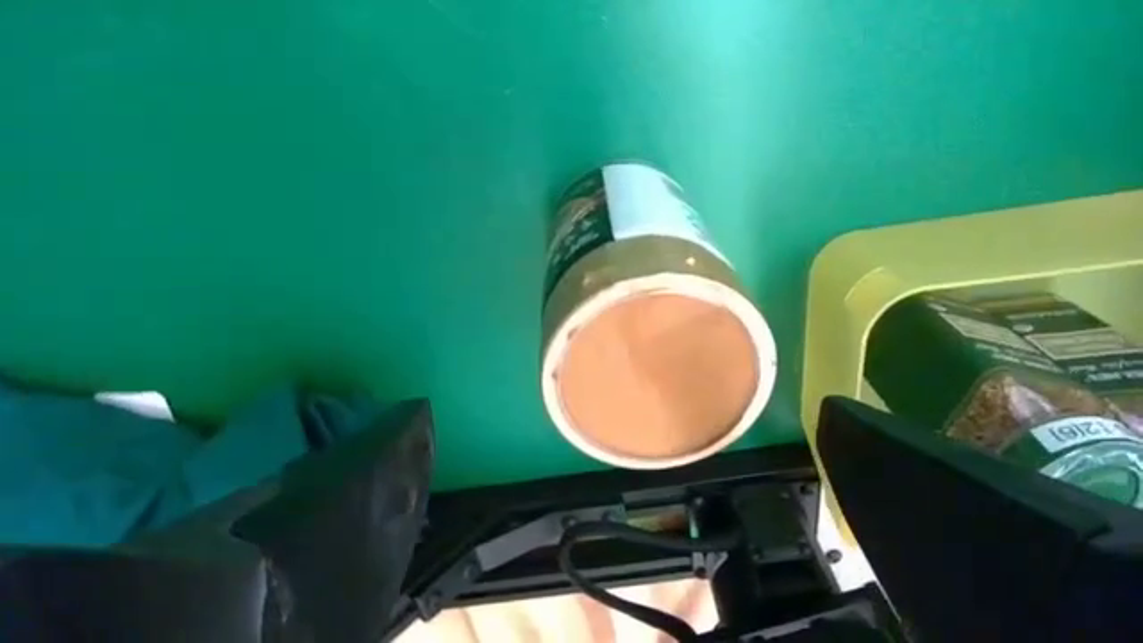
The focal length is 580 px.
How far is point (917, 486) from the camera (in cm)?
8.1
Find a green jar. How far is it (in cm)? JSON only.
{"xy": [652, 322], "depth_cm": 14.1}
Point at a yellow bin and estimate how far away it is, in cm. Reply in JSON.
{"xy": [858, 268], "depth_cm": 22.1}
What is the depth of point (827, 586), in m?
0.238
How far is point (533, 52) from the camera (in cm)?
21.2
